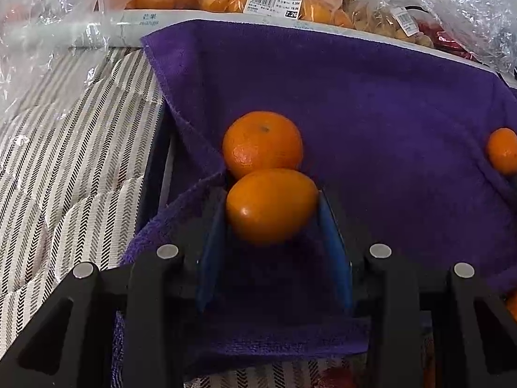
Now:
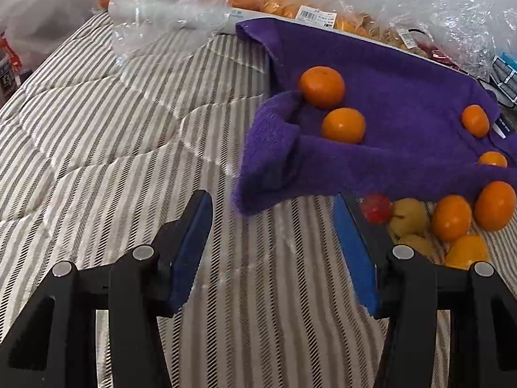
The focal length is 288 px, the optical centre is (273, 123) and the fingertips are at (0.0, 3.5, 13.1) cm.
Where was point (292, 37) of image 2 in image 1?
[227, 46]
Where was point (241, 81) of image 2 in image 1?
[142, 142]
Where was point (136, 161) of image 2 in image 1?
[5, 305]
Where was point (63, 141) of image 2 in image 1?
out of view
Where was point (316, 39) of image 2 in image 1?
[266, 44]
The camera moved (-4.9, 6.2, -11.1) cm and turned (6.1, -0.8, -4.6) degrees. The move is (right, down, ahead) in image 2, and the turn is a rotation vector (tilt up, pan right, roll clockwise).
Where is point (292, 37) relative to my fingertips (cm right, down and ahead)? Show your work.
Same point in image 1: (227, 46)
Lens distortion: small
Corrected for the turn = (227, 46) rotated by (-6.1, 0.8, 4.6) degrees = (237, 75)
Disparity in x = 237 − 292 = -55 px
Pixels from centre = 237 − 273 = -36 px
Depth = (focal length × move right − pixels from centre × move ahead) ÷ disparity = (288 × (-4.9) − (-36) × (-11.1)) ÷ (-55) = (-1411.2 − 399.6) ÷ (-55) = -1810.8 ÷ (-55) = 32.9 cm
Right of the camera ≈ 2.3 cm
Down from the camera ≈ -10.1 cm
Offset = (right, down, depth) − fingertips = (2.3, -10.1, 32.9) − (0.0, 3.5, 13.1) = (2.3, -13.6, 19.8) cm
If I closed now, would that point be between the fingertips? no
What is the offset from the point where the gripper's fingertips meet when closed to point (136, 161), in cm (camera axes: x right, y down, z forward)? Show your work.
Same point in image 1: (5, 305)
Lens distortion: too large to triangulate
Depth ≈ 17.5 cm
Right of the camera ≈ -9.1 cm
Down from the camera ≈ 2.6 cm
Offset = (right, down, depth) − fingertips = (-9.1, 2.6, 17.5) − (0.0, 3.5, 13.1) = (-9.1, -0.9, 4.4) cm
If I closed now, would that point be between the fingertips? no
